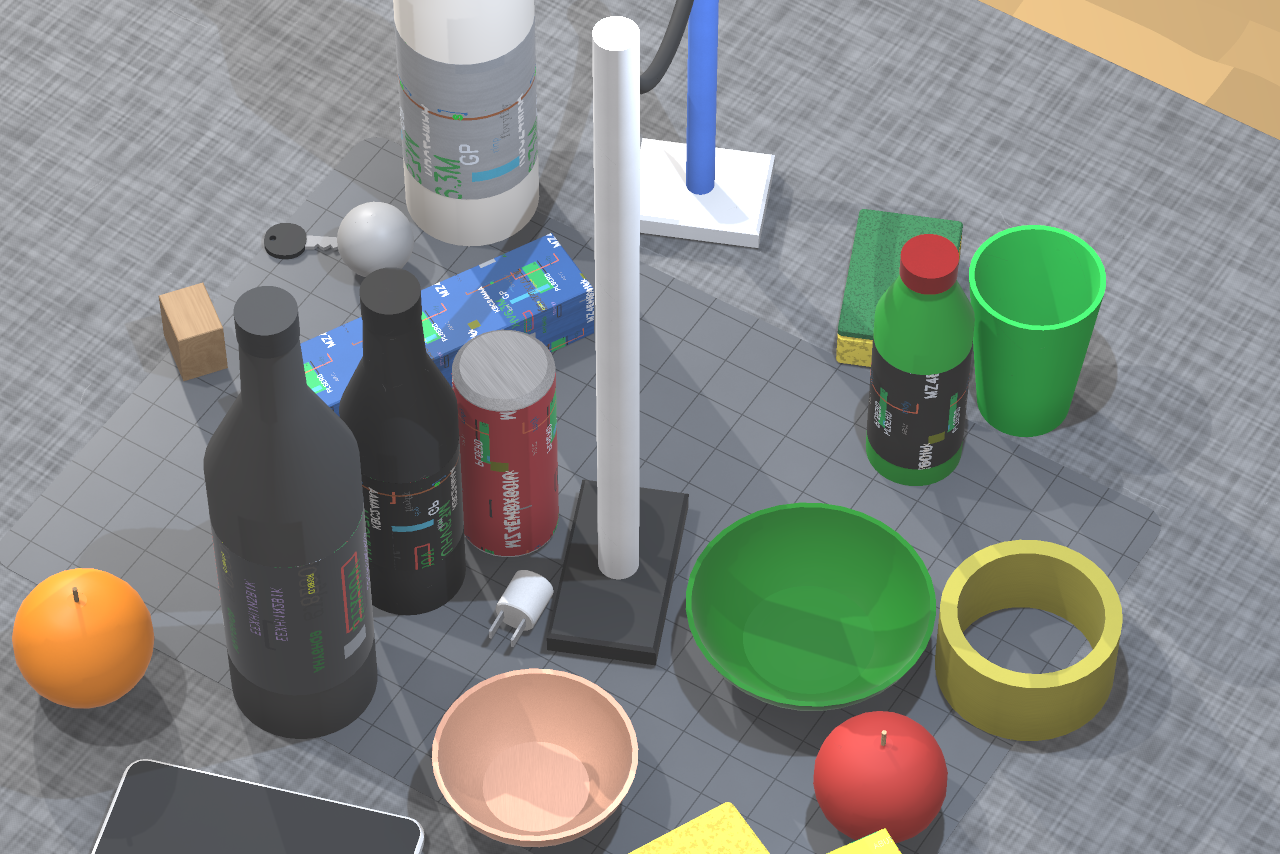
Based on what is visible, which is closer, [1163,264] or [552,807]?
[552,807]

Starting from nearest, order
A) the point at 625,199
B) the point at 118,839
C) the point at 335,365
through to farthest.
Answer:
the point at 625,199, the point at 118,839, the point at 335,365

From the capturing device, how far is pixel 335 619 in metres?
2.148

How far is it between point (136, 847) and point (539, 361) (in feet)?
1.048

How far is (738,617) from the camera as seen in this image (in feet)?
7.407

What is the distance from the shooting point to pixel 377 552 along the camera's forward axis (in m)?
2.228

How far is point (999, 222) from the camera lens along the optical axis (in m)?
2.435

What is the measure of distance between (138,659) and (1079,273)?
54.0 centimetres

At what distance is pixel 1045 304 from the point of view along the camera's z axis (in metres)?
2.332

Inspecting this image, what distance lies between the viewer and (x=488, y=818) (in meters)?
2.180

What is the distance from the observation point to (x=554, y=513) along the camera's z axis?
2.282 meters

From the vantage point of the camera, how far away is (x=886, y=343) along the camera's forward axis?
2.239 meters

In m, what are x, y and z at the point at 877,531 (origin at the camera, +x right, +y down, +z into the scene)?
(0.125, 0.055, 2.259)

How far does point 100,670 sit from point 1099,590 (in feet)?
1.683

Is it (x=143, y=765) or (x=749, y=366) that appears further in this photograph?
(x=749, y=366)

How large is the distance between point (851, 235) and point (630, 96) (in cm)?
47.8

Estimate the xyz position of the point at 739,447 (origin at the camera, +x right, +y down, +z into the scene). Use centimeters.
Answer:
(5.4, 1.1, 233.6)
